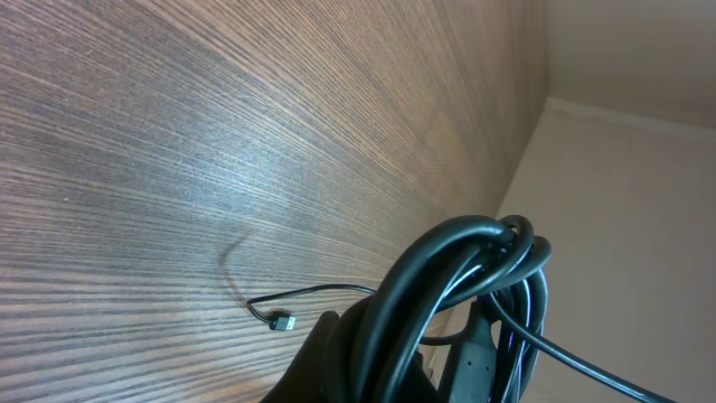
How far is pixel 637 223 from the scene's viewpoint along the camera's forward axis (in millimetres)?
772

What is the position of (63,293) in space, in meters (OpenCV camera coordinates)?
(-0.139, 0.043, 0.169)

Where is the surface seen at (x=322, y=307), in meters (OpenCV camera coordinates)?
(-0.037, 0.107, 0.370)

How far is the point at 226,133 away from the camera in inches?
8.17

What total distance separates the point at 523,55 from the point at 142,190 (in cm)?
61.2

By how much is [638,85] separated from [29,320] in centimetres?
93.6

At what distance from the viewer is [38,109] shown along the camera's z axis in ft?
0.452

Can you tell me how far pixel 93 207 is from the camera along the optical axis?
165 mm

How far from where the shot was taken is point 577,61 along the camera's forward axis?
71.2 centimetres

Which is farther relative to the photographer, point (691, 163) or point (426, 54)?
point (691, 163)

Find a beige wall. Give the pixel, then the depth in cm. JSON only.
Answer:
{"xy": [639, 168], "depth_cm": 79.1}

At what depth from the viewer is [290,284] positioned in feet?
1.021

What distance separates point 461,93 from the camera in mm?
454

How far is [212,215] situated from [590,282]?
0.835 m

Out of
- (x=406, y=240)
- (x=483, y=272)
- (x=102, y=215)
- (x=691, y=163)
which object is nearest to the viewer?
(x=483, y=272)

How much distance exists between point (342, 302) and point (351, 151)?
179mm

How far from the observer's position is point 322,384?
0.060 m

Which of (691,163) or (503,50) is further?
(691,163)

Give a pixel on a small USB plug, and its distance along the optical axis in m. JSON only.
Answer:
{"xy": [286, 322], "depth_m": 0.325}
